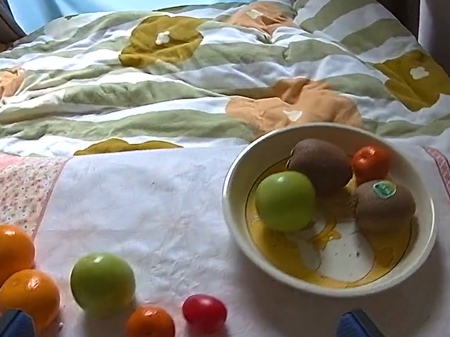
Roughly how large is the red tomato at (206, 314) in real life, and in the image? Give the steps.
Real span ≈ 3.3 cm
Endpoints: (182, 314), (227, 314)
Span in the image = 227 - 182 = 45 px
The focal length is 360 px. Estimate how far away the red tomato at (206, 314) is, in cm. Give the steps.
Depth = focal length × real span / span in the image = 360 × 3.3 / 45 = 26.4 cm
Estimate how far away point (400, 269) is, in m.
0.251
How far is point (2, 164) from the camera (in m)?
0.485
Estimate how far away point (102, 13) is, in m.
1.100
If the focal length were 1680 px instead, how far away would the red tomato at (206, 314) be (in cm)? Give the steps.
Depth = focal length × real span / span in the image = 1680 × 3.3 / 45 = 123.2 cm
